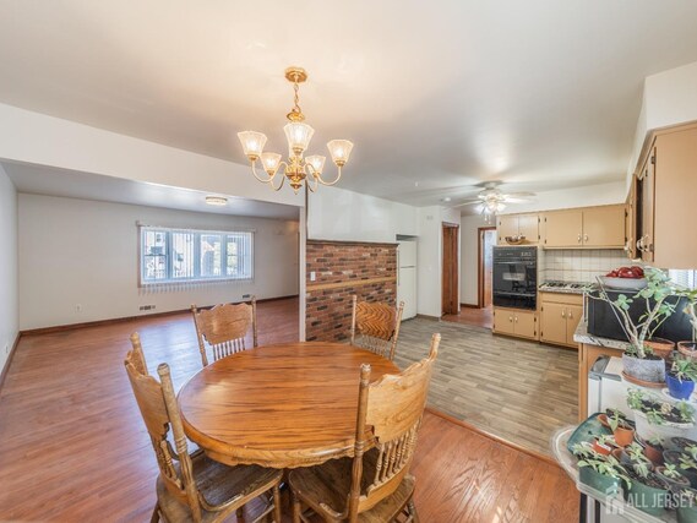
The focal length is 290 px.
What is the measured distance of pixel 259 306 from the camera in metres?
7.18

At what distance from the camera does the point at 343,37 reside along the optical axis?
4.46 ft

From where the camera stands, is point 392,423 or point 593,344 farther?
point 593,344

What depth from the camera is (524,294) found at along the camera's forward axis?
4.65 metres

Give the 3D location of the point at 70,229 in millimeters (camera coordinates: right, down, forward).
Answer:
(-4831, -552, 5018)

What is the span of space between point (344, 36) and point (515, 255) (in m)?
4.40

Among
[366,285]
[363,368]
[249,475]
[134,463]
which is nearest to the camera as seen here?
[363,368]

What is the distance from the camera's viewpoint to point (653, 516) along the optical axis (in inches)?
29.8

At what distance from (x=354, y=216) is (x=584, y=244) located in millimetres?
3347

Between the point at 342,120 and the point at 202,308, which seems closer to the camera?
the point at 342,120

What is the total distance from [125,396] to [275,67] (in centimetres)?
321

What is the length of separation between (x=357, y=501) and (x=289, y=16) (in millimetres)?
1886

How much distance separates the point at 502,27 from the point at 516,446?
2.53 m

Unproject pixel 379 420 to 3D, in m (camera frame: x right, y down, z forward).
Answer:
(0.10, 0.53, 0.99)

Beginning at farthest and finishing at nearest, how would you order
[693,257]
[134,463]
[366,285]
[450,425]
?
[366,285]
[450,425]
[134,463]
[693,257]

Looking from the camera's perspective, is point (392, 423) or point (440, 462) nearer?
point (392, 423)

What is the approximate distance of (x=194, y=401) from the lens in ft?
4.34

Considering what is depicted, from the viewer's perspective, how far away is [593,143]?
2723 mm

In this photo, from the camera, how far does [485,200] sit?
13.3ft

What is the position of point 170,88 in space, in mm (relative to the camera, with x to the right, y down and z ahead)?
(-1087, -1055, 1779)

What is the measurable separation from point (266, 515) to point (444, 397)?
6.38ft

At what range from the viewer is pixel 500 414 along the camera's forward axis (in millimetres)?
2530

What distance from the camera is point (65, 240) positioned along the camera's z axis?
498 cm
